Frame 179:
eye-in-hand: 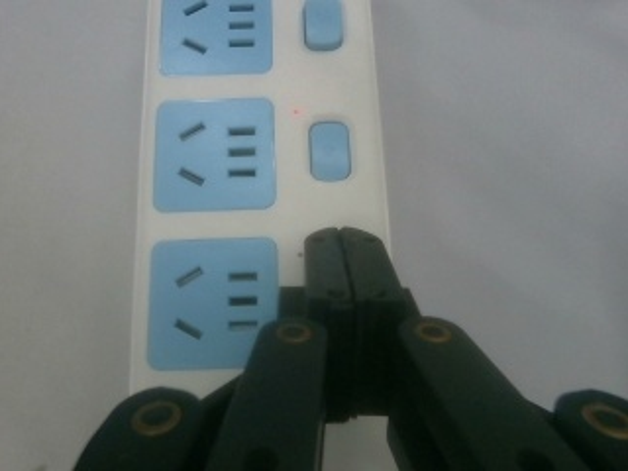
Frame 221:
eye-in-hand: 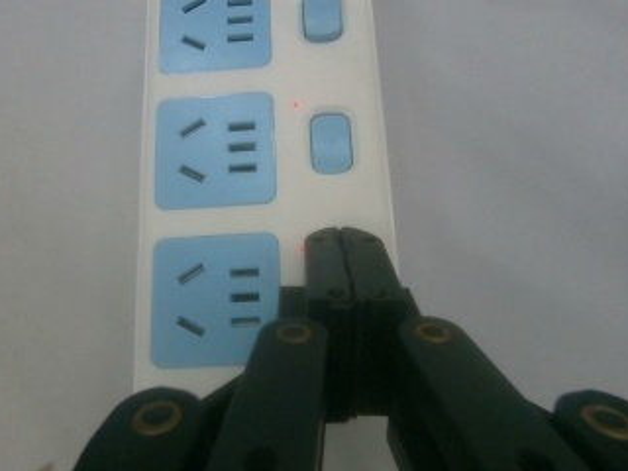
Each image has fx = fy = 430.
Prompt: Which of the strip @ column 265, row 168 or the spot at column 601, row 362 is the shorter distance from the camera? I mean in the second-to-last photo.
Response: the strip @ column 265, row 168

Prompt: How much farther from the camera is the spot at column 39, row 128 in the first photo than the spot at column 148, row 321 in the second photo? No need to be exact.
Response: 4 cm

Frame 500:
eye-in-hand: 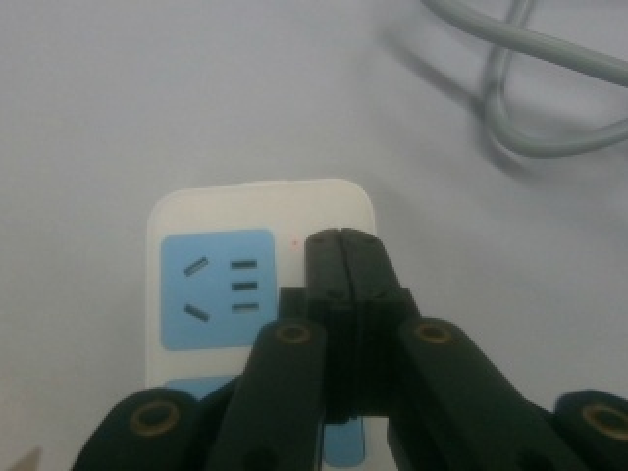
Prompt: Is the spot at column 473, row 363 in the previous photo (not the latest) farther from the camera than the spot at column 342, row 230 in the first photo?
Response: no

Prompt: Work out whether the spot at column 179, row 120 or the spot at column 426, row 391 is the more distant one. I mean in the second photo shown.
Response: the spot at column 179, row 120

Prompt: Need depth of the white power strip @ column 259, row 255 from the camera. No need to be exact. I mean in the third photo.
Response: 13 cm

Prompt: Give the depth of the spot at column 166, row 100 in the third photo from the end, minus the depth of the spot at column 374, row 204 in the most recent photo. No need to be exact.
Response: -4 cm

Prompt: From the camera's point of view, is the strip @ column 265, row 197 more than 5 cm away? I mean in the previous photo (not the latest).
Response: yes

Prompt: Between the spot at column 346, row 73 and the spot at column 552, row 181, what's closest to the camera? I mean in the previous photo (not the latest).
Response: the spot at column 346, row 73

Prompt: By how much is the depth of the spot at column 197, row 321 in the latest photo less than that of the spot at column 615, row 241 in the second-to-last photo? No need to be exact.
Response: 2 cm

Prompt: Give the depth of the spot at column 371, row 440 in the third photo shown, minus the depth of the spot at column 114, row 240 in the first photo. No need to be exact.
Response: -3 cm

